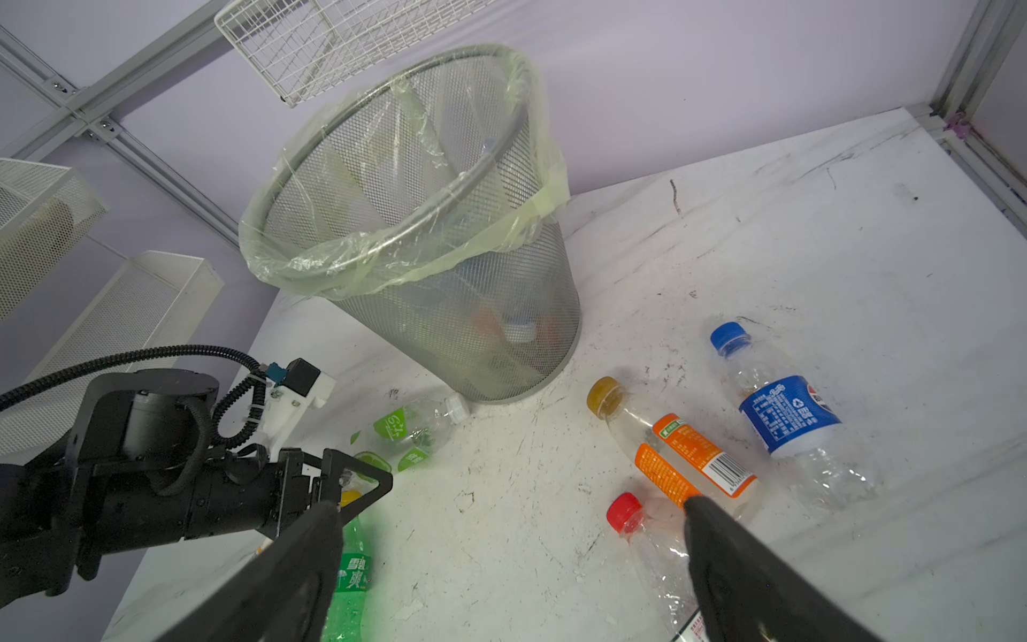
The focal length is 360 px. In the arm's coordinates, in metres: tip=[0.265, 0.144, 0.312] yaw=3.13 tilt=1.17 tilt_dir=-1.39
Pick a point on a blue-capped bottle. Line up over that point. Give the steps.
Blue-capped bottle: at (825, 466)
Where the gripper would land: (645, 579)
Error right in the image ≈ 0.145 m
Error up in the image ≈ 0.057 m
Image right, in the arm's axes = (cos(yaw), sin(yaw)) = (cos(3.13), sin(3.13)) = (-1.000, 0.012)
Image up, in the arm's axes = (-sin(yaw), cos(yaw)) = (-0.012, -1.000)
Move = error right · image right + error up · image up = 0.145 · (-1.000, 0.012) + 0.057 · (-0.012, -1.000) = (-0.146, -0.055) m
Target = tip + move = (0.265, 0.144) + (-0.146, -0.055) = (0.119, 0.089) m
Length of the move = √((-0.146)² + (-0.055)²) = 0.156 m
Lined up before the move (within 0.02 m)? 0.156 ≥ 0.02, so no
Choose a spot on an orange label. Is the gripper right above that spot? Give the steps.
Orange label: at (679, 435)
Where the gripper would land: (645, 579)
Error right in the image ≈ 0.055 m
Error up in the image ≈ 0.091 m
Image right, in the arm's axes = (cos(yaw), sin(yaw)) = (cos(3.13), sin(3.13)) = (-1.000, 0.012)
Image up, in the arm's axes = (-sin(yaw), cos(yaw)) = (-0.012, -1.000)
Move = error right · image right + error up · image up = 0.055 · (-1.000, 0.012) + 0.091 · (-0.012, -1.000) = (-0.056, -0.090) m
Target = tip + move = (0.265, 0.144) + (-0.056, -0.090) = (0.209, 0.054) m
Length of the move = √((-0.056)² + (-0.090)²) = 0.106 m
Lined up (within 0.02 m)? 0.106 ≥ 0.02, so no
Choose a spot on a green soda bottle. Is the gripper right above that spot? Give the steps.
Green soda bottle: at (354, 567)
Where the gripper would land: (645, 579)
Error right in the image ≈ -0.284 m
Error up in the image ≈ 0.018 m
Image right, in the arm's axes = (cos(yaw), sin(yaw)) = (cos(3.13), sin(3.13)) = (-1.000, 0.012)
Image up, in the arm's axes = (-sin(yaw), cos(yaw)) = (-0.012, -1.000)
Move = error right · image right + error up · image up = -0.284 · (-1.000, 0.012) + 0.018 · (-0.012, -1.000) = (0.284, -0.021) m
Target = tip + move = (0.265, 0.144) + (0.284, -0.021) = (0.549, 0.123) m
Length of the move = √(0.284² + (-0.021)²) = 0.285 m
Lined up (within 0.02 m)? 0.285 ≥ 0.02, so no
